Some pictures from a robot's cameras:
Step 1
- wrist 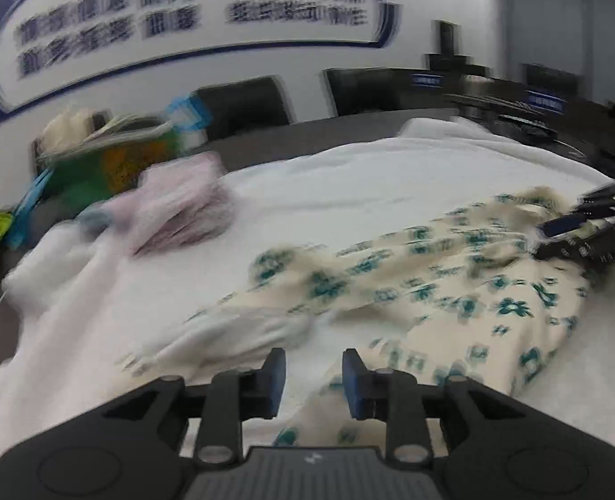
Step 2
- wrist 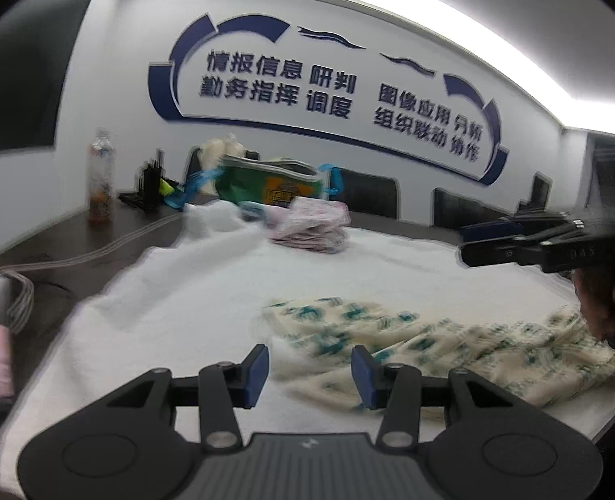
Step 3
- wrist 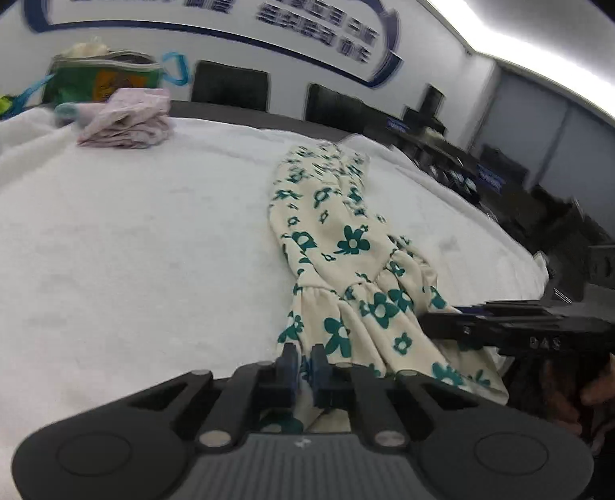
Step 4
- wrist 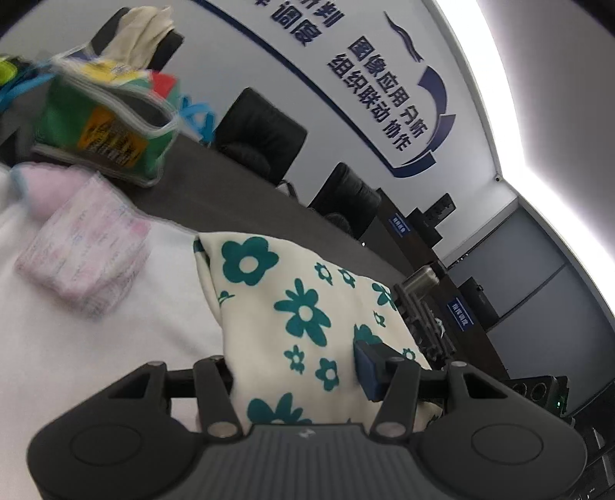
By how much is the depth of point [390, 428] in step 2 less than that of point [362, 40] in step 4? 172.5 cm
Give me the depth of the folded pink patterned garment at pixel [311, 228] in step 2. 54.6 cm
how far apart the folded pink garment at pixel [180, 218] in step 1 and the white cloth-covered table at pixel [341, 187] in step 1 25.1 cm
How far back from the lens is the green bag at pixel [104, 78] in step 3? 45.2 cm
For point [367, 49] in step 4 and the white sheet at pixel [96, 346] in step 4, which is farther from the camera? point [367, 49] in step 4
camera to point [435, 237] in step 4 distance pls 292.9 cm
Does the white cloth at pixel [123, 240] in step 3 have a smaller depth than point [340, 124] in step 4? yes
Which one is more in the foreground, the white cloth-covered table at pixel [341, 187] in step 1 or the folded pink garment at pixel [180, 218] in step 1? the folded pink garment
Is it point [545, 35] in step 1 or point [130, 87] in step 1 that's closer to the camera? point [130, 87] in step 1
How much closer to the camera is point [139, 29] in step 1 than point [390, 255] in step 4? 98.9 cm
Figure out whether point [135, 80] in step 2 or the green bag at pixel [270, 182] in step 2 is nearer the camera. the green bag at pixel [270, 182] in step 2
